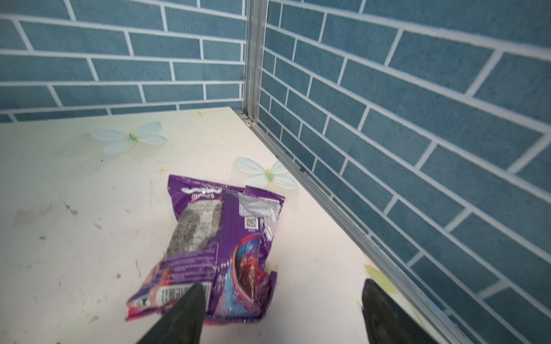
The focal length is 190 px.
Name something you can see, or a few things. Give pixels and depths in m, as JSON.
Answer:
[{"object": "purple packet", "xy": [220, 244], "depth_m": 0.152}]

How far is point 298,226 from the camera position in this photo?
0.847 ft

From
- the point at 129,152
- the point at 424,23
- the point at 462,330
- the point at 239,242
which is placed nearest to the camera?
the point at 239,242

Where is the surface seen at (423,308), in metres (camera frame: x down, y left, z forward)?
(0.128, -0.153, 0.207)

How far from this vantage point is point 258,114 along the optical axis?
21.25 inches

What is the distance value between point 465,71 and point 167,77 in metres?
0.476

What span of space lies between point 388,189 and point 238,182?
0.219m

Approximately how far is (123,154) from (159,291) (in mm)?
250

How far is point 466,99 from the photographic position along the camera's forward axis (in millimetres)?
193

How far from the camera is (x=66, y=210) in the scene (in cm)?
21.4

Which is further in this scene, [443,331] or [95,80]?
[95,80]

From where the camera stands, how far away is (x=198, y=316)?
0.086 metres

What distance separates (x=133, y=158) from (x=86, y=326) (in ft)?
0.686

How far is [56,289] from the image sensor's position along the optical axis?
0.162 m

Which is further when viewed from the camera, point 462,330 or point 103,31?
point 103,31

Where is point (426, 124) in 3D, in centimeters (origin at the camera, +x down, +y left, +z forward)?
(-6.1, -17.0, 22.6)

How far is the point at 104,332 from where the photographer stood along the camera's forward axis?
149 millimetres

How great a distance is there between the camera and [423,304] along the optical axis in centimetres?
21.1
